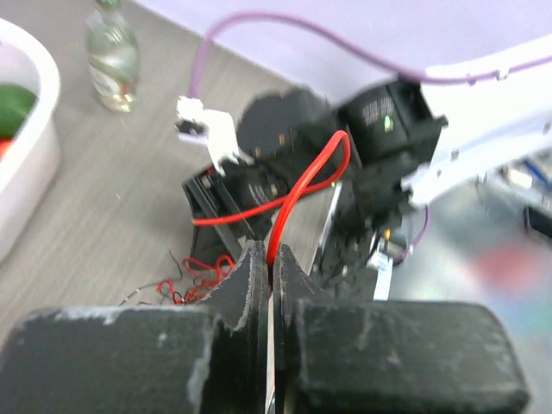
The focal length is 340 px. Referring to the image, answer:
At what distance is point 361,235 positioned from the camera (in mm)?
516

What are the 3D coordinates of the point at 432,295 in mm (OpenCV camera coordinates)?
(250, 139, 540)

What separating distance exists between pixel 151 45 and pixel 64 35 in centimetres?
13.6

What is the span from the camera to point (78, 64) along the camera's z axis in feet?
1.760

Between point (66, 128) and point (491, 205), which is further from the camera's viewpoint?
point (491, 205)

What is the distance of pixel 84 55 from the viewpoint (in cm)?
54.7

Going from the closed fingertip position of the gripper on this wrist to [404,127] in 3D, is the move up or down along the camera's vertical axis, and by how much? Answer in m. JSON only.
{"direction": "up", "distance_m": 0.085}

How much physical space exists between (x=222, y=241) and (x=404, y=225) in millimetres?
369

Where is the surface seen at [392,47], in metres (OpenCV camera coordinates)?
(0.202, -0.285, 0.590)

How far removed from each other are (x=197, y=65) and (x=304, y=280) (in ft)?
1.962

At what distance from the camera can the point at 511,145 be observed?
348 millimetres

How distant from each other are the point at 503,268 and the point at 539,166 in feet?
0.946

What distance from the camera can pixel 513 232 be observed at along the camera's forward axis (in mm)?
663

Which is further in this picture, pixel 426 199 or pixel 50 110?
pixel 426 199

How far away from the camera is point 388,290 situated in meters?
0.521

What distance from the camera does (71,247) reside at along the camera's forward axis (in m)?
0.413

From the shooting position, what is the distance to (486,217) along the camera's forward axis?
2.161ft

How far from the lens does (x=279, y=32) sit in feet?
2.074

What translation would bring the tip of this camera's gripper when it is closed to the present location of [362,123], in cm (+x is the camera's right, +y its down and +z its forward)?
(7.8, -9.2, 14.3)

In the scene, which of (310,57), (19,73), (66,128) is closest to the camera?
(19,73)

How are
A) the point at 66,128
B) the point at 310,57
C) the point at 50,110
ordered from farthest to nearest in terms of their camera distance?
the point at 310,57 → the point at 66,128 → the point at 50,110

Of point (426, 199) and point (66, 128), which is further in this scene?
point (66, 128)

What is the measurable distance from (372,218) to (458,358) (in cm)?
43.2

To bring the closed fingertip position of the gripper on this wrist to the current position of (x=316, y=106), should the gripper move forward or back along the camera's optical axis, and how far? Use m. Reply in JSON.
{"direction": "forward", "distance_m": 0.103}

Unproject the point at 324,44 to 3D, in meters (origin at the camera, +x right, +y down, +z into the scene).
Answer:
(0.089, -0.305, 0.624)

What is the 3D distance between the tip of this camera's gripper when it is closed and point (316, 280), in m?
0.357

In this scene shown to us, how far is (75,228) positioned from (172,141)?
18.9cm
